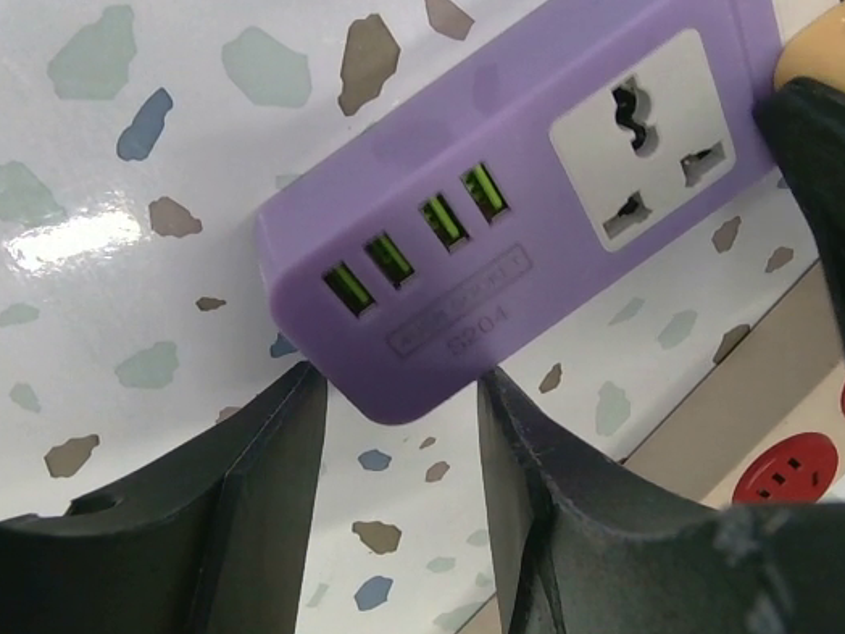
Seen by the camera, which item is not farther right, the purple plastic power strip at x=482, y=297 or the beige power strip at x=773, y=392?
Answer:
the purple plastic power strip
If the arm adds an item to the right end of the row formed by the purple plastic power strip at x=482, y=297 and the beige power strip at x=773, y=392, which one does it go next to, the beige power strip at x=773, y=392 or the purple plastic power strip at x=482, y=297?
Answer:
the beige power strip
